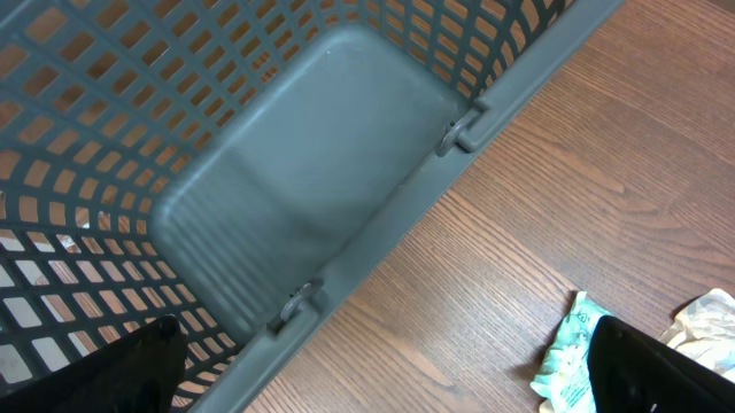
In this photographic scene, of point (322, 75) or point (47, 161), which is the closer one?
point (47, 161)

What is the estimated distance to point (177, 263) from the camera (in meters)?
0.422

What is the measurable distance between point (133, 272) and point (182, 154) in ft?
0.458

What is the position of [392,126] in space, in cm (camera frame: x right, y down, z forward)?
(2.6, -9.4, 43.4)

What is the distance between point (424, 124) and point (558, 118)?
0.159 meters

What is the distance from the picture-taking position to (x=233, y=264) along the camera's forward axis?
42.0 centimetres

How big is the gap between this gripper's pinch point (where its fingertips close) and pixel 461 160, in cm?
8.9

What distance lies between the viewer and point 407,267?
418mm

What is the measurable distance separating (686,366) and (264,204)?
1.335ft

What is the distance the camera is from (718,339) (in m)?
0.359

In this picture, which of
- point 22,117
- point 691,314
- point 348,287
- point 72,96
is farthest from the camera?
point 691,314

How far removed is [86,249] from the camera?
1.076ft

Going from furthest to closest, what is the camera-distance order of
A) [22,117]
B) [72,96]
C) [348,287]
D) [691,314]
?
[691,314] > [72,96] > [22,117] > [348,287]

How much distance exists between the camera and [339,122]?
1.450ft

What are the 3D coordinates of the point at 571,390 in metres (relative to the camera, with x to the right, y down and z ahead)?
(0.190, 0.172, 0.347)

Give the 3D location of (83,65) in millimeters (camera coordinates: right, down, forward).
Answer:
(-222, -110, 286)

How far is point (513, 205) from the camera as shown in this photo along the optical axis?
418 mm

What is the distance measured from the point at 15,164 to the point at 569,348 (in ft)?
1.666

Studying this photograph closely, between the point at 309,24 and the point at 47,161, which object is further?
the point at 309,24

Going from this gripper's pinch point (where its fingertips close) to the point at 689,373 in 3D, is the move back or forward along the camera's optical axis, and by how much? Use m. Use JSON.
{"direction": "back", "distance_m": 0.031}

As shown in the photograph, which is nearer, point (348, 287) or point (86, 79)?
point (348, 287)

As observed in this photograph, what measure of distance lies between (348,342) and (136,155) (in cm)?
29.5

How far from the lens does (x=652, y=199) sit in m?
0.402

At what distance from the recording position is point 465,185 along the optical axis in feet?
1.407

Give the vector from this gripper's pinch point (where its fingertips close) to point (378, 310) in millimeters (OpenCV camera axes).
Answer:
(11, 80, 317)

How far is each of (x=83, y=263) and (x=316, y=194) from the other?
0.224m

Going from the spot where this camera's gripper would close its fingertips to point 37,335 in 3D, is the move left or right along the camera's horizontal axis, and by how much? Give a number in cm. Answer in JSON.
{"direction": "left", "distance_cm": 20.4}
